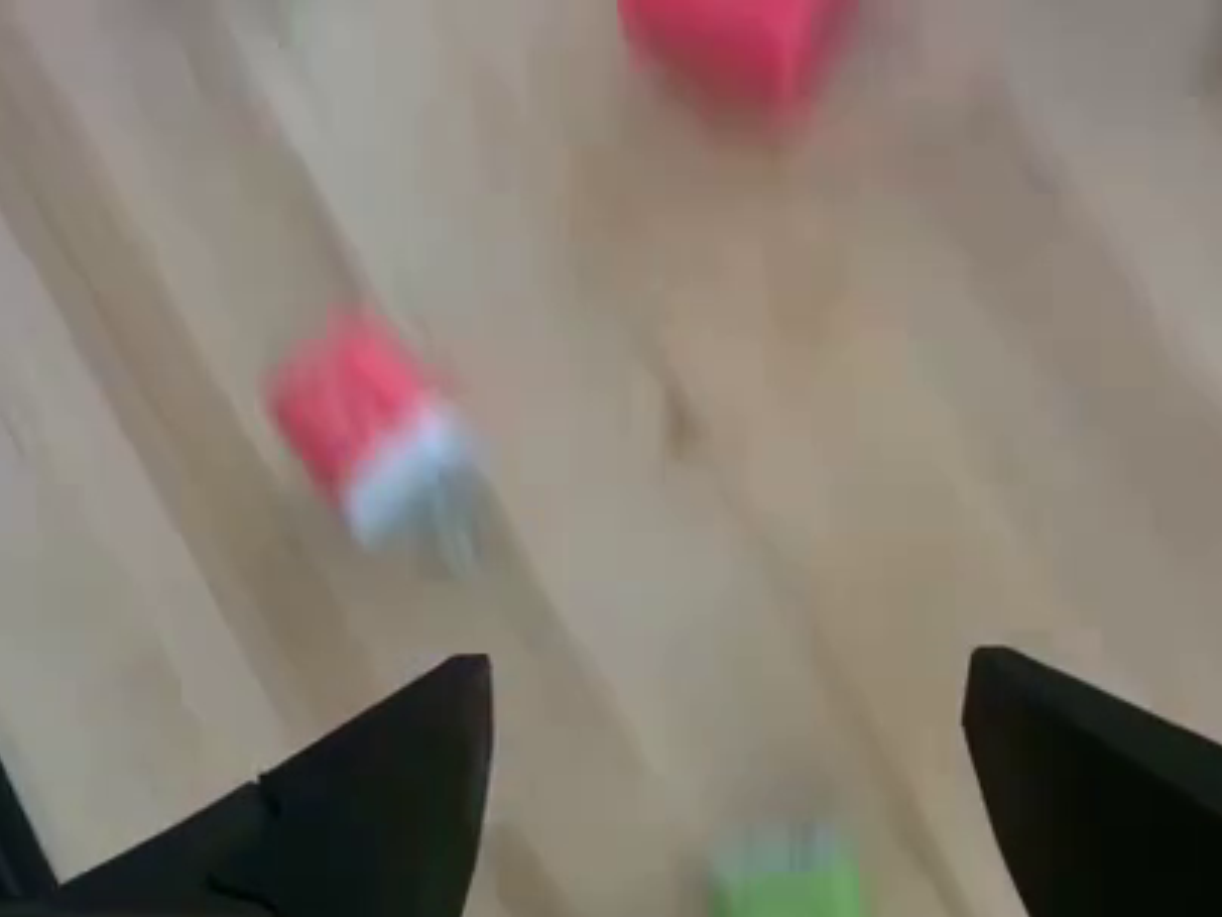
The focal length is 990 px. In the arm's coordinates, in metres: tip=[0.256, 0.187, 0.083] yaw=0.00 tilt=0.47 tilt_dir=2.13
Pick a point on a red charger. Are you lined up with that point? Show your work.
Red charger: at (742, 46)
Where the gripper would land: (835, 651)
Error right in the picture ~ -0.014 m
Error up in the picture ~ 0.114 m
Picture right, in the arm's axes = (cos(yaw), sin(yaw)) = (cos(0.00), sin(0.00)) = (1.000, 0.000)
Picture up, in the arm's axes = (-sin(yaw), cos(yaw)) = (0.000, 1.000)
Move = error right * picture right + error up * picture up = -0.014 * (1.000, 0.000) + 0.114 * (0.000, 1.000) = (-0.014, 0.114) m
Target = tip + move = (0.256, 0.187) + (-0.014, 0.114) = (0.242, 0.301) m
Length of the move = sqrt((-0.014)**2 + 0.114**2) = 0.115 m
Lined up (within 0.02 m)? 0.115 >= 0.02, so no
